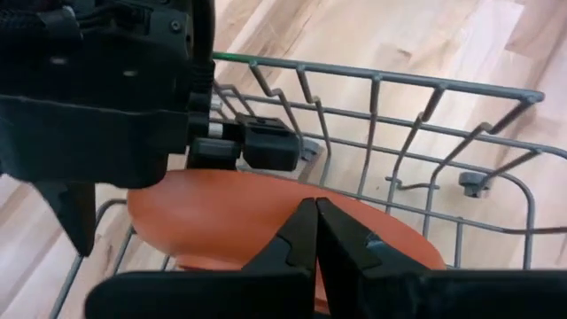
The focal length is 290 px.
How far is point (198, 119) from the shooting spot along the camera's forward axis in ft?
0.450

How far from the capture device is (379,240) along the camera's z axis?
0.071m

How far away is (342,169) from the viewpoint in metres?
0.299

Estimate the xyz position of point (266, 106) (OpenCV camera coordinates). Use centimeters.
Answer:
(-2.1, -6.3, 33.3)

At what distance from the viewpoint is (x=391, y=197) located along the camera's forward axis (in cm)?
26.9

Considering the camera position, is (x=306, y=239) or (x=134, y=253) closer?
(x=306, y=239)

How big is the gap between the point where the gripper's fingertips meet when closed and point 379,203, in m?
0.185

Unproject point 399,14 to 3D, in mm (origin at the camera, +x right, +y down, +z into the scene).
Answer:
(131, -168, 326)

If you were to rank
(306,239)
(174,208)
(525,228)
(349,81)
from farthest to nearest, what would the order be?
(349,81), (525,228), (174,208), (306,239)

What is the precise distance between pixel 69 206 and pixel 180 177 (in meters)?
0.067

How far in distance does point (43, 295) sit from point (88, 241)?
284 mm

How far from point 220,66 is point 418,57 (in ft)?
0.769

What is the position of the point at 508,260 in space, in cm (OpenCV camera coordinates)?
(19.6, 8.7, 24.8)

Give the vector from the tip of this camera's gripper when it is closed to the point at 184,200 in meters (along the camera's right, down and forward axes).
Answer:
(-0.051, -0.002, 0.007)

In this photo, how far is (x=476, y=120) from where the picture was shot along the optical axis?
0.920 ft

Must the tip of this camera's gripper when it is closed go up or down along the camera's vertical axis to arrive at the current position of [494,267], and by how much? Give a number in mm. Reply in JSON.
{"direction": "down", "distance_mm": 75}

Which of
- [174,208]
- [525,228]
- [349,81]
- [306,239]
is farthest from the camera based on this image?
[349,81]

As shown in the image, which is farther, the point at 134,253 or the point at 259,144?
the point at 134,253

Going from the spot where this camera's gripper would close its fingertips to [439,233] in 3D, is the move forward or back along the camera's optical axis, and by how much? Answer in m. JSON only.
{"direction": "forward", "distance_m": 0.156}

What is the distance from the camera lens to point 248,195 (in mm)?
112

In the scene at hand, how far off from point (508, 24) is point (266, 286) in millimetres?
387

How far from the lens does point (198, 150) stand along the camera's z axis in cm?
13.1

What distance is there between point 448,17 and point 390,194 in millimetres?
212

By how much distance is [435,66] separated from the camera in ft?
0.993

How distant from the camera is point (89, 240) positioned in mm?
156

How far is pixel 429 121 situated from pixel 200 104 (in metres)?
0.240

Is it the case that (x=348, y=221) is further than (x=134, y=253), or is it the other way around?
(x=134, y=253)
